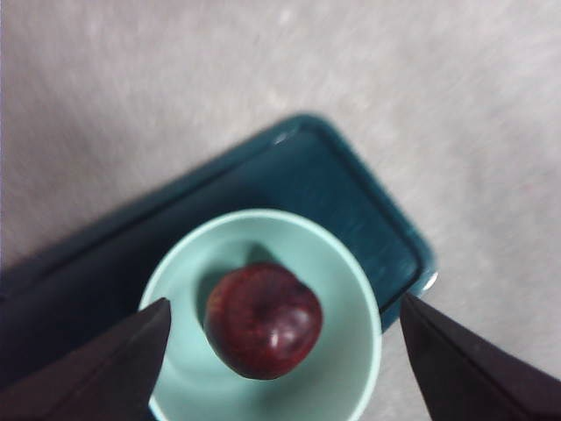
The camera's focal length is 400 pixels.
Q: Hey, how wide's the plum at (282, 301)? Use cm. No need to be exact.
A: That'd be about 6 cm.
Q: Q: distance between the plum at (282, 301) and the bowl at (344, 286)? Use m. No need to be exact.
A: Around 0.04 m.
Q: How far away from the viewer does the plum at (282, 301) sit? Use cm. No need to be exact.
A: I'd estimate 20 cm.
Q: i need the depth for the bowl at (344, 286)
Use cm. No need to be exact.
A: Around 23 cm.
